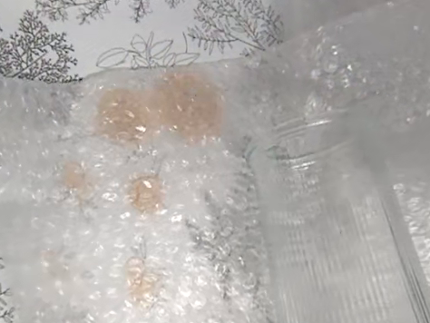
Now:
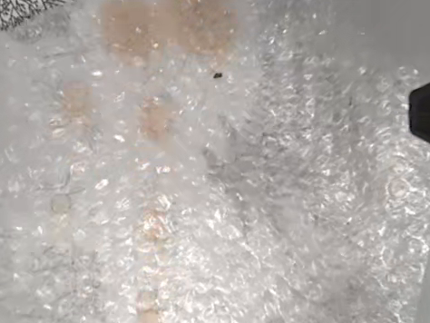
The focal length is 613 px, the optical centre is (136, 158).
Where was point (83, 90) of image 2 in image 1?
[80, 167]
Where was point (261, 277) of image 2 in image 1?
out of view
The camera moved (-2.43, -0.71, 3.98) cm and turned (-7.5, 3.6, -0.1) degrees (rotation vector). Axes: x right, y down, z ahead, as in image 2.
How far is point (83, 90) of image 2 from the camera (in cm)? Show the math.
Same point in image 1: (80, 167)
Lens distortion: small
With the camera's turn undone = (80, 167) rotated by (7.5, -3.6, 0.1) degrees = (40, 86)
Disparity in x = 40 − 83 = -43 px
Pixels from centre = 40 − 136 = -96 px
Depth = (focal length × move right − pixels from centre × move ahead) / disparity = (613 × (-2.43) − (-96) × 3.98) / (-43) = (-1489.59 − (-382.08)) / (-43) = -1107.51 / (-43) = 25.8 cm
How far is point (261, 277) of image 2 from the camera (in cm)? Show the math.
Same point in image 1: out of view, so can't triangulate
Depth ≈ 27.9 cm
